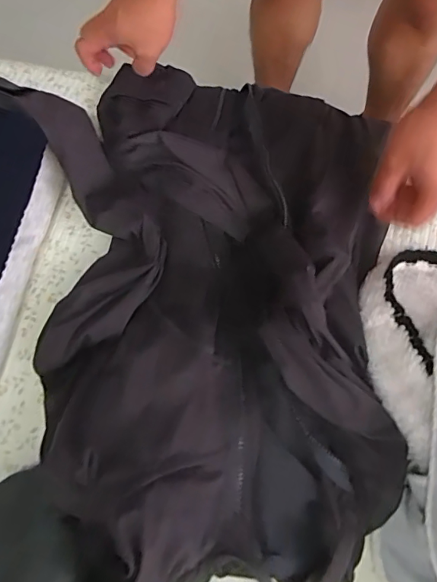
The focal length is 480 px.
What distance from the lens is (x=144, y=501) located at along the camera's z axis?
38.5cm

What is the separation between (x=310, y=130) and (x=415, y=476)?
1.164 ft

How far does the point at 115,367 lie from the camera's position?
1.493ft

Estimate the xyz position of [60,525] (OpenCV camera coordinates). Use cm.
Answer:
(-12.1, 17.6, 42.4)

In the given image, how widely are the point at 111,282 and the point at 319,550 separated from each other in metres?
0.289

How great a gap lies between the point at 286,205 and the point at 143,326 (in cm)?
18.8

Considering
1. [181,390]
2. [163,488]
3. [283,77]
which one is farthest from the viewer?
[283,77]

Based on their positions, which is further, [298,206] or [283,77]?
[283,77]

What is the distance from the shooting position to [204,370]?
44.0cm

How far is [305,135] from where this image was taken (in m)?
0.516

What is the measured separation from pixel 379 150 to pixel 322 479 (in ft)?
1.137

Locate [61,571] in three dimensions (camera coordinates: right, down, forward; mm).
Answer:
(-116, 204, 417)

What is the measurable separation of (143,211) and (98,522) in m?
0.260

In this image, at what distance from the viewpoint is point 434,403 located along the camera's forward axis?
0.410 metres

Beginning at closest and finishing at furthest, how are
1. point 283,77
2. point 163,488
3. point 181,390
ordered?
1. point 163,488
2. point 181,390
3. point 283,77

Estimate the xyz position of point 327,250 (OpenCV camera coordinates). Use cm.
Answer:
(10.8, -4.2, 46.4)

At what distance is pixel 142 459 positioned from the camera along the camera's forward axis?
40.6 centimetres

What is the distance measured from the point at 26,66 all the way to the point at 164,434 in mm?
477

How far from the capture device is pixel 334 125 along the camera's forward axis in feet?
1.765

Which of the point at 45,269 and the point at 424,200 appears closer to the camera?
the point at 424,200

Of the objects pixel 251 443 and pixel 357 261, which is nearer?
pixel 251 443

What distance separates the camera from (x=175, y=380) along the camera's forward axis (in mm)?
438

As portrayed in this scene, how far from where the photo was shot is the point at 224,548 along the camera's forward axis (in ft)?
1.330
